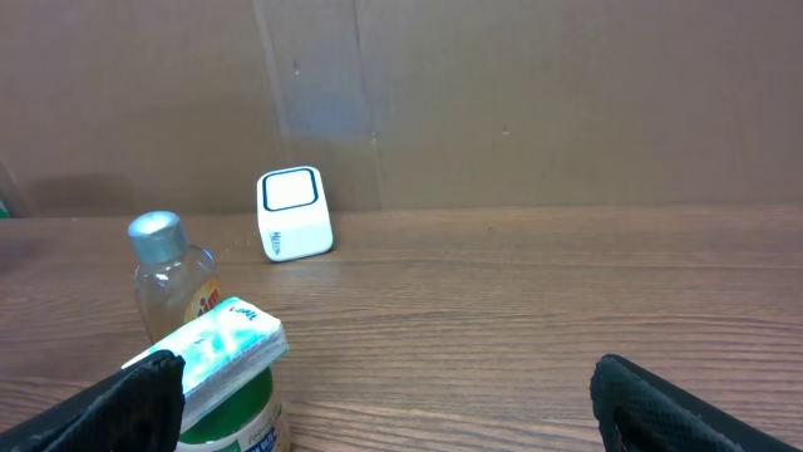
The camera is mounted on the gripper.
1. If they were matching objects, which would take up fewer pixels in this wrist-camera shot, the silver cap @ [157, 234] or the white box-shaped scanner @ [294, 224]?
the white box-shaped scanner
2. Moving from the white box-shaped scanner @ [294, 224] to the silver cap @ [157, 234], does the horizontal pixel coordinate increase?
no
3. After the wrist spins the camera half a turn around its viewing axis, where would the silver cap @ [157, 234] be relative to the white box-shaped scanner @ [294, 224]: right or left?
right
